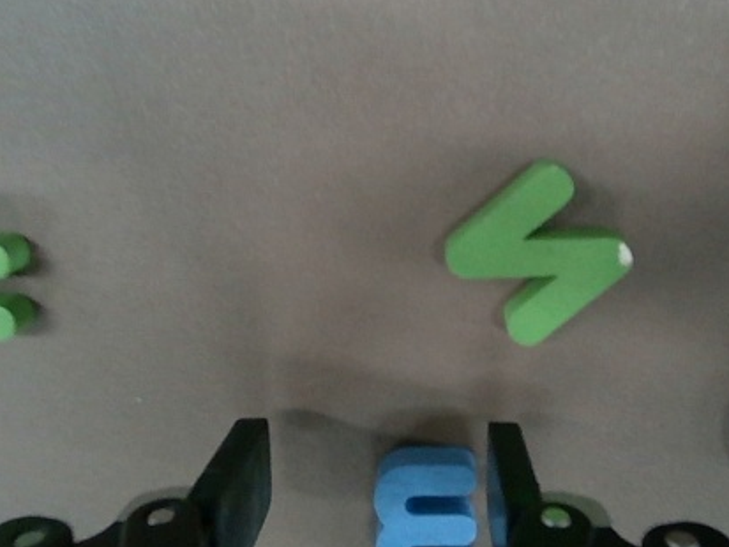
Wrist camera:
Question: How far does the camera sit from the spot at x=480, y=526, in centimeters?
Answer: 17.2

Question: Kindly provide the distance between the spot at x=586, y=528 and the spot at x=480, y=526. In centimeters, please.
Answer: 6.2

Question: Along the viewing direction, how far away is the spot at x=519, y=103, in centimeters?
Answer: 13.9

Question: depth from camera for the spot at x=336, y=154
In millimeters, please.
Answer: 146

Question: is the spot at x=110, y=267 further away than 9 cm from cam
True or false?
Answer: True

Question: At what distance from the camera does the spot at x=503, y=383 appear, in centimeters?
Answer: 15.9

